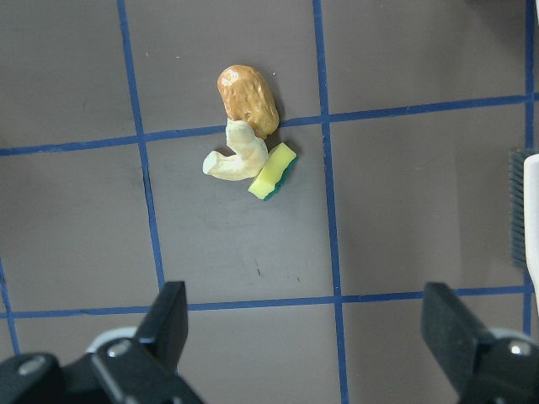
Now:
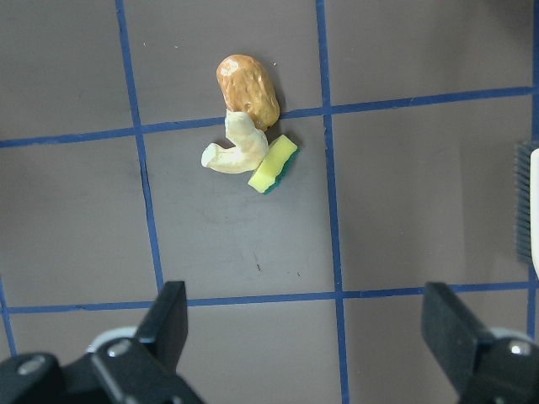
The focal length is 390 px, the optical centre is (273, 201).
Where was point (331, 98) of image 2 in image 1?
[329, 106]
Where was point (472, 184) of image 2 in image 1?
[468, 190]
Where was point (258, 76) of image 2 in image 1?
[257, 86]
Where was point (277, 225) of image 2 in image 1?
[277, 230]
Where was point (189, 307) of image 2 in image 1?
[190, 311]
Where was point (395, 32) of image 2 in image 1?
[391, 43]
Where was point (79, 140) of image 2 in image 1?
[83, 148]
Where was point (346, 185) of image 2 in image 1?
[344, 192]
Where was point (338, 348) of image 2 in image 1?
[338, 352]
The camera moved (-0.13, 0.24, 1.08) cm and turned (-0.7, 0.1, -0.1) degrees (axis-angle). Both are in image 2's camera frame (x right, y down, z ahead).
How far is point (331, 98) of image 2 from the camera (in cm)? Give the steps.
In image 1: (329, 106)
Lens distortion: small
Corrected for the turn = (329, 106) rotated by (0.7, -0.1, 0.1) degrees = (329, 101)
Parallax in y = 101 - 98 = 3 px, too small to triangulate
Estimated depth: about 46.9 cm
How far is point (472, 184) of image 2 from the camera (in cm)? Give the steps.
In image 1: (468, 190)
Lens distortion: small
Corrected for the turn = (468, 190) rotated by (0.7, -0.1, 0.1) degrees = (467, 186)
Parallax in x = 467 - 472 = -5 px, too small to triangulate
Estimated depth: about 46.7 cm
